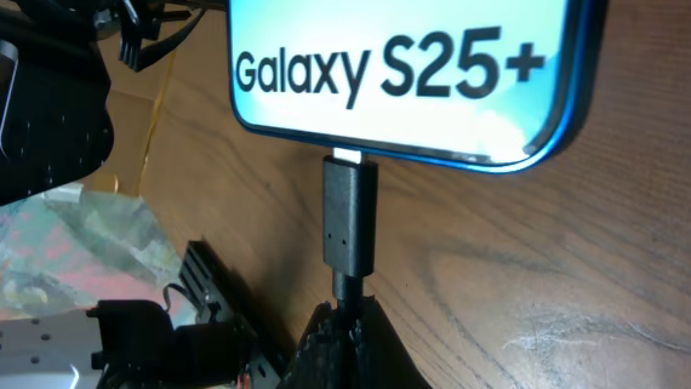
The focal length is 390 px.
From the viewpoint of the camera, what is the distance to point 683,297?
187mm

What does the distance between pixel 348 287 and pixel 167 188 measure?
0.708 meters

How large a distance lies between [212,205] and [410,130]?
545 mm

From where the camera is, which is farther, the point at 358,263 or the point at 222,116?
the point at 222,116

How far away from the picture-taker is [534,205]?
0.240 metres

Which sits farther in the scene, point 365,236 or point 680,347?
point 680,347

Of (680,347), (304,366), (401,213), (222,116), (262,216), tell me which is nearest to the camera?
(304,366)

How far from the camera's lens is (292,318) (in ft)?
1.309

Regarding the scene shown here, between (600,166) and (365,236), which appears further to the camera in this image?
(600,166)

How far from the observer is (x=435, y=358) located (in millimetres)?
277

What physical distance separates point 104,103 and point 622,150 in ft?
0.880

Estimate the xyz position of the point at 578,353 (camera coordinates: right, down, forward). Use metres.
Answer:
(0.126, 0.086, 0.215)

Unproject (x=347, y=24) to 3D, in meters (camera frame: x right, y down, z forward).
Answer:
(0.000, -0.028, 0.064)

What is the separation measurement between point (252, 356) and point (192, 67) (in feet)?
1.726

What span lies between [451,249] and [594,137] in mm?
111

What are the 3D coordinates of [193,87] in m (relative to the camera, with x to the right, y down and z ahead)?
(-0.266, -0.187, 0.678)

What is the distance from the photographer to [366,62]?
0.063 m

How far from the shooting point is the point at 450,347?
0.270 m

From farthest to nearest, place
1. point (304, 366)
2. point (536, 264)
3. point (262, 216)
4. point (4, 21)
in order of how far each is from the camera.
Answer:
point (262, 216) → point (536, 264) → point (4, 21) → point (304, 366)

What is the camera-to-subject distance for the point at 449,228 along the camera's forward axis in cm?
28.1

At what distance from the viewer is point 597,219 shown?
21.5 cm

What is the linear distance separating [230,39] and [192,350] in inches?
14.36

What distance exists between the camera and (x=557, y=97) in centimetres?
5.0
